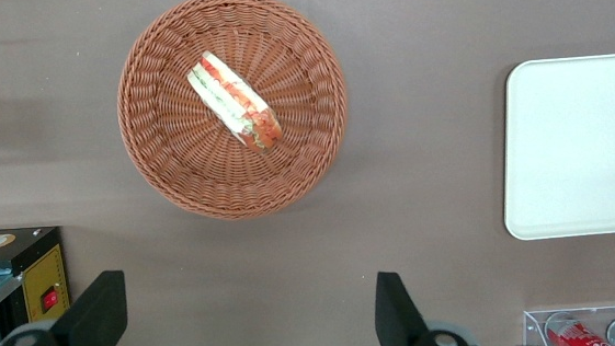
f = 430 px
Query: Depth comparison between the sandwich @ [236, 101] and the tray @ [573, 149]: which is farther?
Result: The tray.
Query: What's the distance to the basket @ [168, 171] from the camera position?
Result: 58.4 cm.
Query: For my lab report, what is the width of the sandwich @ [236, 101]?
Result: 5.2 cm.
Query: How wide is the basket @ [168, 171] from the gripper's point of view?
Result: 29.5 cm.
